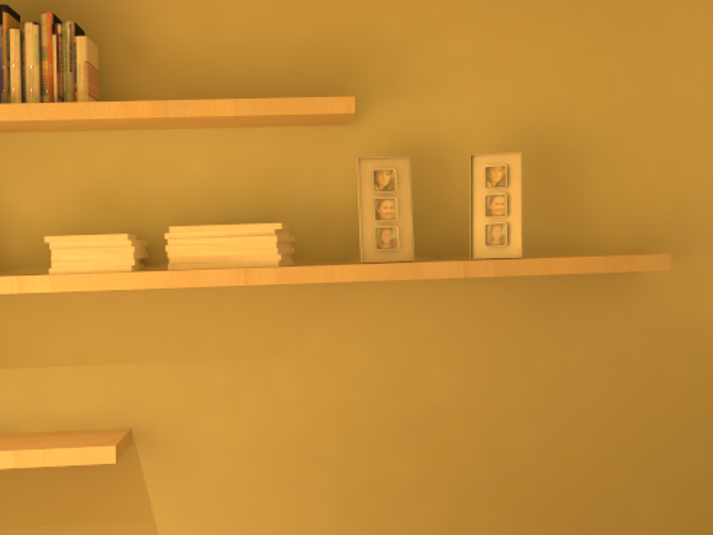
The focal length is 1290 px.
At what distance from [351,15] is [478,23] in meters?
0.34

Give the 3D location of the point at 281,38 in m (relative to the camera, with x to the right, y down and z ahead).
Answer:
(-0.19, -0.60, 3.33)

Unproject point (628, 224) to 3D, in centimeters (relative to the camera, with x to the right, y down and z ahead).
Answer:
(72, -12, 339)

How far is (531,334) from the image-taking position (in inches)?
133

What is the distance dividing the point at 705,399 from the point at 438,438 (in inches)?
28.3

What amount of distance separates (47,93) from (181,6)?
0.45 metres

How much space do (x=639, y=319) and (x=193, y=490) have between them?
124 cm

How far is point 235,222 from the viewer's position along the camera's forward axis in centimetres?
334

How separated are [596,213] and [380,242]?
2.02 ft

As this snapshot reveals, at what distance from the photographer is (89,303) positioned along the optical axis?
10.9ft

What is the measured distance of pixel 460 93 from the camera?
11.0 feet

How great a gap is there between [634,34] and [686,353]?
2.83 ft

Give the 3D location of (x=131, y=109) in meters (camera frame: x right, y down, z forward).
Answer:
(-0.53, -0.37, 3.02)

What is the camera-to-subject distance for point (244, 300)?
11.0 ft

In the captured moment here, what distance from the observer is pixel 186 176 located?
3.33 m

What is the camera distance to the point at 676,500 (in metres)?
3.40

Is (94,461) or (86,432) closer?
(94,461)

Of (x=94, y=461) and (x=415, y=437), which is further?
(x=415, y=437)

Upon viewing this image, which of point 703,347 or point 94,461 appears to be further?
point 703,347

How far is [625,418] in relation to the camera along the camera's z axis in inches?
134

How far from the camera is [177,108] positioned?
9.93ft
